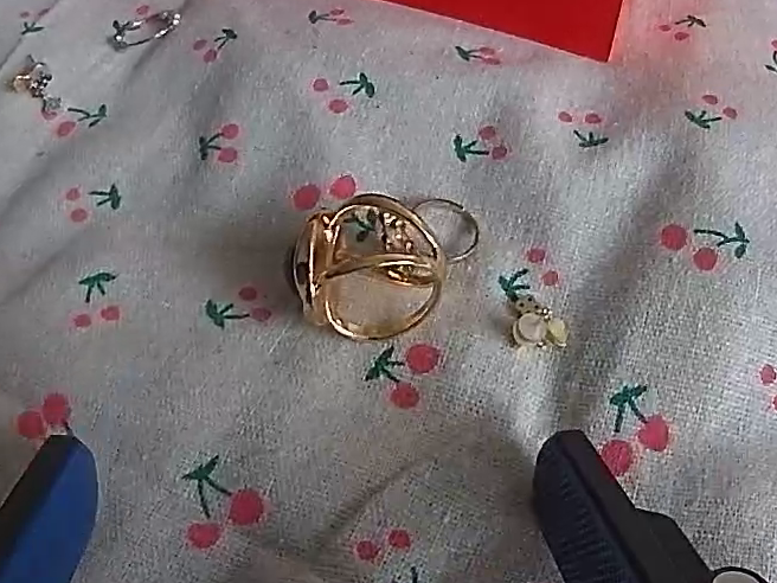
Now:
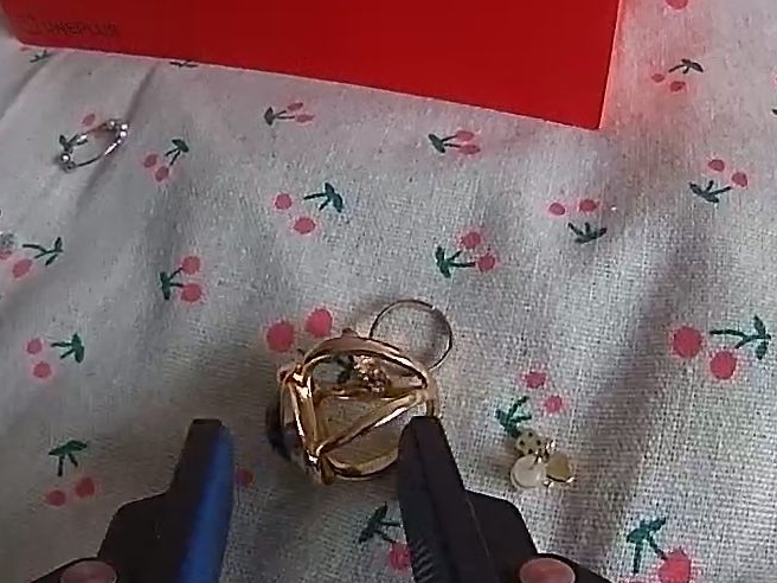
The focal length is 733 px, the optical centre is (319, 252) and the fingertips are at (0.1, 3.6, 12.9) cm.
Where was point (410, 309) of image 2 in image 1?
[436, 208]
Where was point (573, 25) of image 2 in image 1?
out of view
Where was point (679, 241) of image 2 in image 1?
[671, 155]
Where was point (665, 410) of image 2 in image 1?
[650, 292]
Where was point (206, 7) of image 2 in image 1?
out of view
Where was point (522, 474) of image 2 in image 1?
[520, 332]
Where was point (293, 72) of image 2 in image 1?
out of view
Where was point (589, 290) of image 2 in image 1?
[588, 185]
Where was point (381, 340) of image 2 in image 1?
[402, 204]
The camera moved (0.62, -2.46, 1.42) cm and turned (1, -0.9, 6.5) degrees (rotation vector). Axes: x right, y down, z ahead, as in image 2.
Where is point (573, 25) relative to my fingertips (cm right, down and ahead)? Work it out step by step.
Match in image 1: out of view, so can't triangulate
Estimated depth ~ 13.3 cm
Right of the camera ~ 5.0 cm
Down from the camera ~ -4.5 cm
Offset = (right, down, depth) - fingertips = (5.0, -4.5, 13.3) - (0.1, 3.6, 12.9) = (4.9, -8.1, 0.4) cm
Between the fingers? no
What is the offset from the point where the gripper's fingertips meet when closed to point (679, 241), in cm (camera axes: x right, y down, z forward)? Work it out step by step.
Match in image 1: (671, 155)
Lens distortion: too large to triangulate
Estimated depth ~ 13.0 cm
Right of the camera ~ 7.0 cm
Down from the camera ~ -0.2 cm
Offset = (right, down, depth) - fingertips = (7.0, -0.2, 13.0) - (0.1, 3.6, 12.9) = (6.9, -3.8, 0.1) cm
Between the fingers? no
